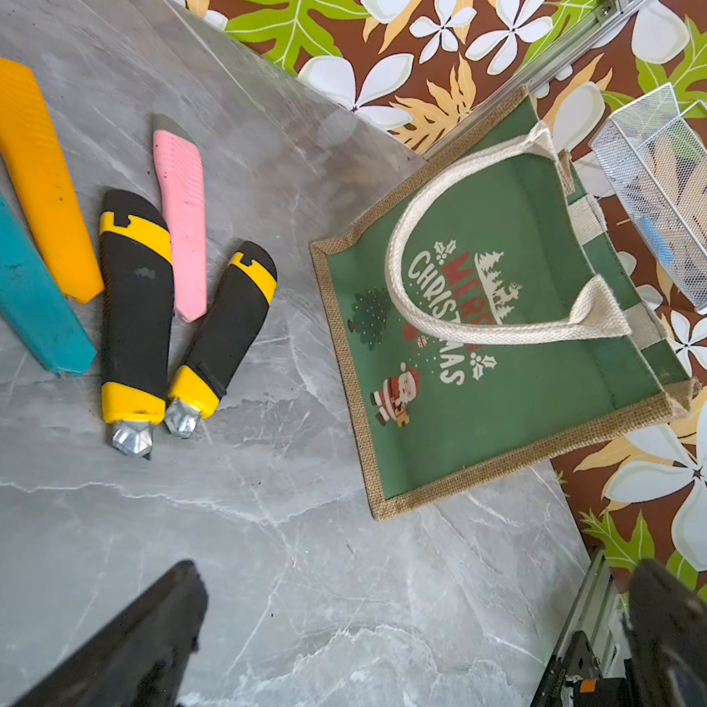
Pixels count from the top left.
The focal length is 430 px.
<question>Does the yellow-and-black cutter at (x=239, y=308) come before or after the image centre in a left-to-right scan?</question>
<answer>before</answer>
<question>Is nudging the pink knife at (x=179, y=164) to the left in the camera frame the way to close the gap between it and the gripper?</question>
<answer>no</answer>
